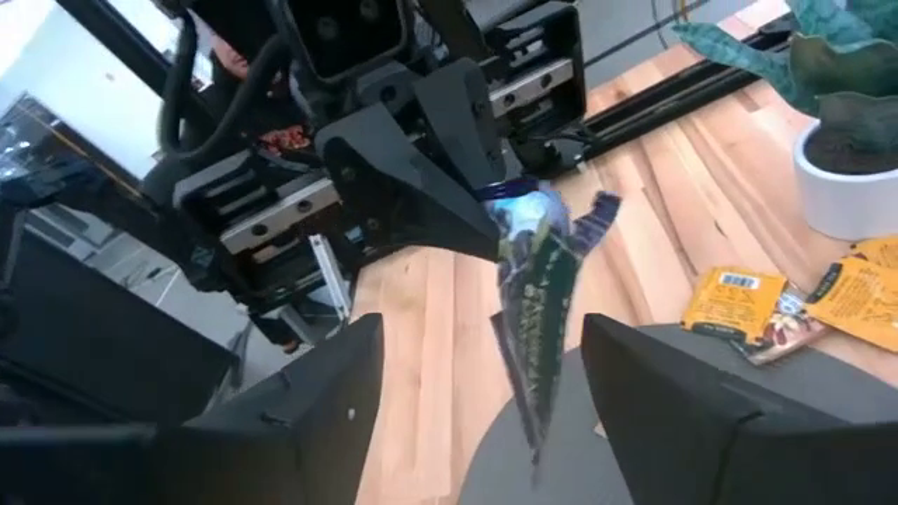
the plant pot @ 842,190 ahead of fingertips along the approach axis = 0.254 m.
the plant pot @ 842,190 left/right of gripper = Right.
